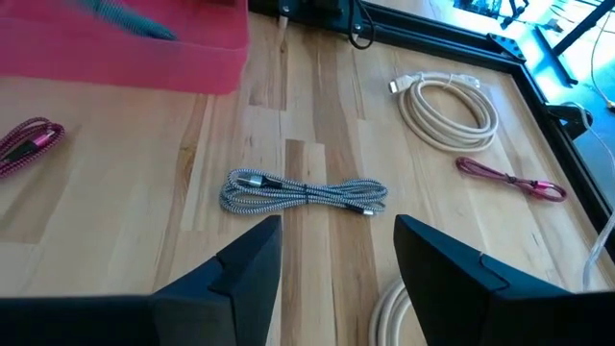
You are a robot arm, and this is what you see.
Lining up the fingers on the pink plastic tray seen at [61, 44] means moving them 0.23 meters to the left and 0.07 meters up.
Measured along the approach axis, the fingertips are short of the pink plastic tray by 0.20 meters.
